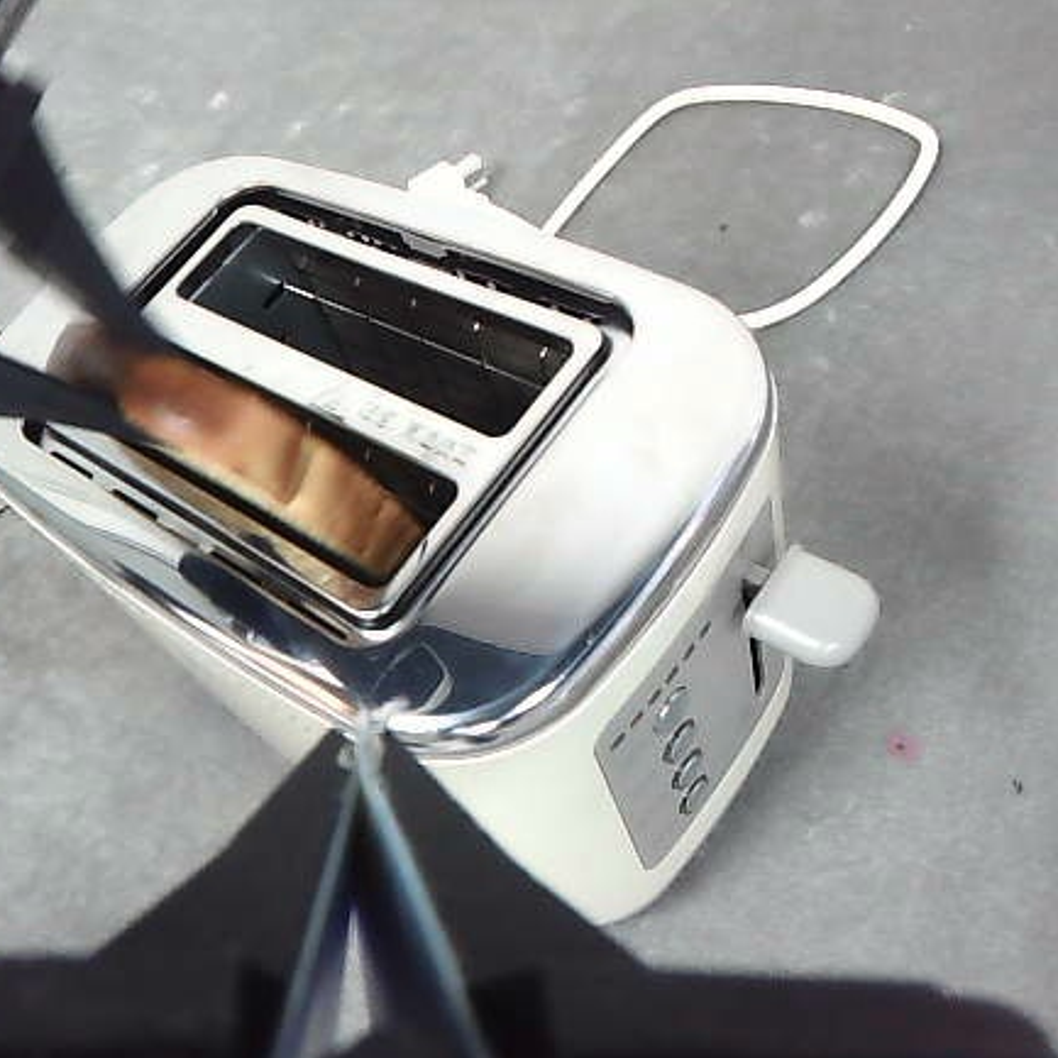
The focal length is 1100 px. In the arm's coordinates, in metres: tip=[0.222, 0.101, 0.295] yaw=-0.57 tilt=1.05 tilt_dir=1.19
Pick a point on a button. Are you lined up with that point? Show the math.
Button: at (814, 612)
Going straight down, the gripper lands: below the picture
Error right in the picture ≈ 0.073 m
Error up in the picture ≈ 0.098 m
Picture right, in the arm's axes = (cos(yaw), sin(yaw)) = (cos(-0.57), sin(-0.57)) = (0.842, -0.540)
Picture up, in the arm's axes = (-sin(yaw), cos(yaw)) = (0.540, 0.842)
Move = error right × picture right + error up × picture up = 0.073 × (0.842, -0.540) + 0.098 × (0.540, 0.842) = (0.114, 0.043) m
New position = tip + move = (0.222, 0.101) + (0.114, 0.043) = (0.336, 0.144) m
Length of the move = √(0.114² + 0.043²) = 0.122 m
Lined up (within 0.02 m)? 0.122 ≥ 0.02, so no
